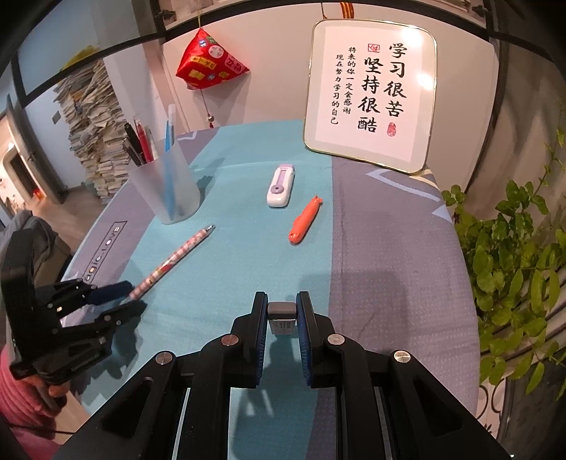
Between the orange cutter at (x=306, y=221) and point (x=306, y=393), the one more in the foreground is point (x=306, y=393).
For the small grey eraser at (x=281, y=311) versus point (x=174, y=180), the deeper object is point (x=174, y=180).
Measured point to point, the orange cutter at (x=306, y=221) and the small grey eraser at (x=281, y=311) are 5in apart.
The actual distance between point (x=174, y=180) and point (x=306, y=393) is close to 10in.
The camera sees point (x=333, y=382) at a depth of 3in.
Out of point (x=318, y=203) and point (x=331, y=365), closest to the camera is point (x=331, y=365).
